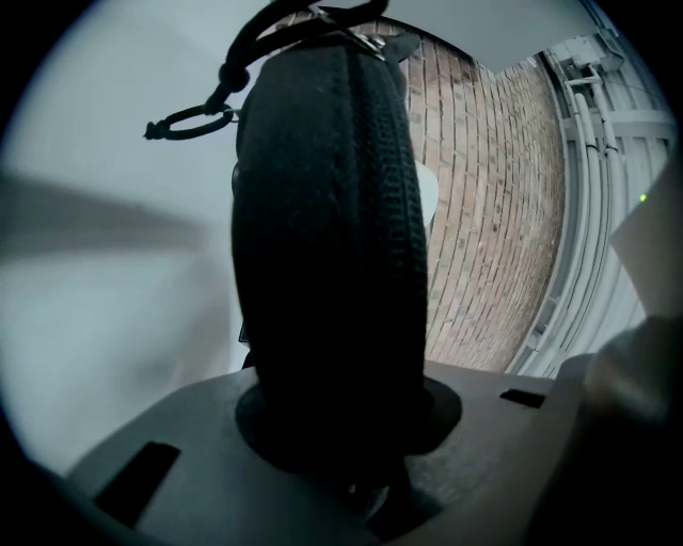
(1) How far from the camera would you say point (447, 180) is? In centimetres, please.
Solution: 42.0
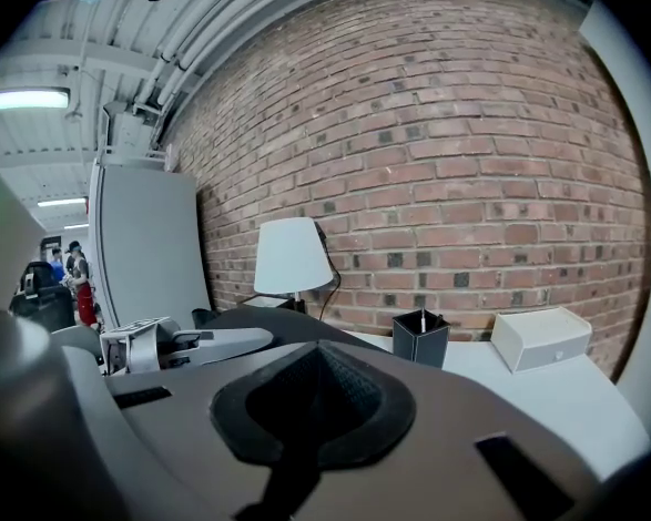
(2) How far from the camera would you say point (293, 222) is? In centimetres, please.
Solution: 38.6
